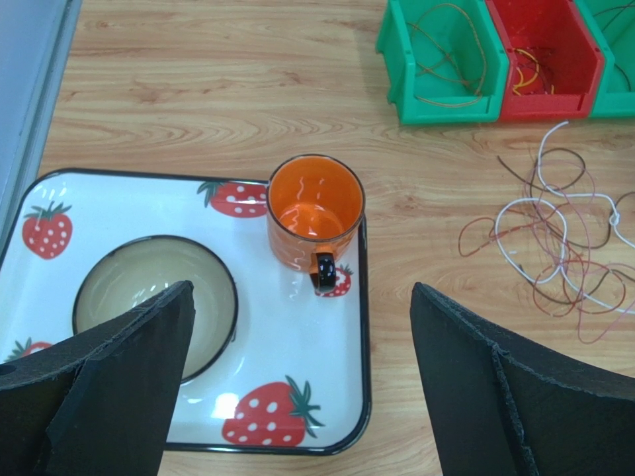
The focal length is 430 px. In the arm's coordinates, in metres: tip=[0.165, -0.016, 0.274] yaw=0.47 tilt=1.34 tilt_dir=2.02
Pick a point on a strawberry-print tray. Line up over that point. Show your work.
Strawberry-print tray: at (279, 398)
Spot straight below the gripper: (283, 395)
Offset right in the image ≈ -0.004 m
Offset up in the image ≈ -0.003 m
Image right, in the arm's axes = (cos(yaw), sin(yaw)) = (cos(0.47), sin(0.47)) = (0.892, 0.453)
Image up, in the arm's axes = (-sin(yaw), cos(yaw)) = (-0.453, 0.892)
Move = offset right × image right + offset up × image up = -0.004 × (0.892, 0.453) + (-0.003) × (-0.453, 0.892) = (-0.002, -0.004) m
Target = tip + move = (0.165, -0.016) + (-0.002, -0.004) = (0.163, -0.020) m
Distance to move = √((-0.002)² + (-0.004)²) = 0.004 m
Lined up already (within 0.02 m)? 0.004 < 0.02, so yes
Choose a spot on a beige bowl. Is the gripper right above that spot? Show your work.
Beige bowl: at (155, 262)
Spot straight below the gripper: (283, 395)
Offset right in the image ≈ -0.115 m
Offset up in the image ≈ 0.102 m
Image right, in the arm's axes = (cos(yaw), sin(yaw)) = (cos(0.47), sin(0.47)) = (0.892, 0.453)
Image up, in the arm's axes = (-sin(yaw), cos(yaw)) = (-0.453, 0.892)
Move = offset right × image right + offset up × image up = -0.115 × (0.892, 0.453) + 0.102 × (-0.453, 0.892) = (-0.149, 0.039) m
Target = tip + move = (0.165, -0.016) + (-0.149, 0.039) = (0.016, 0.023) m
Distance to move = √((-0.149)² + 0.039²) = 0.154 m
Lined up (within 0.02 m)? 0.154 ≥ 0.02, so no
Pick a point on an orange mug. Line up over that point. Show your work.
Orange mug: at (317, 197)
Spot straight below the gripper: (283, 395)
Offset right in the image ≈ 0.029 m
Offset up in the image ≈ 0.194 m
Image right, in the arm's axes = (cos(yaw), sin(yaw)) = (cos(0.47), sin(0.47)) = (0.892, 0.453)
Image up, in the arm's axes = (-sin(yaw), cos(yaw)) = (-0.453, 0.892)
Move = offset right × image right + offset up × image up = 0.029 × (0.892, 0.453) + 0.194 × (-0.453, 0.892) = (-0.062, 0.186) m
Target = tip + move = (0.165, -0.016) + (-0.062, 0.186) = (0.103, 0.170) m
Distance to move = √((-0.062)² + 0.186²) = 0.196 m
Lined up already (within 0.02 m)? 0.196 ≥ 0.02, so no
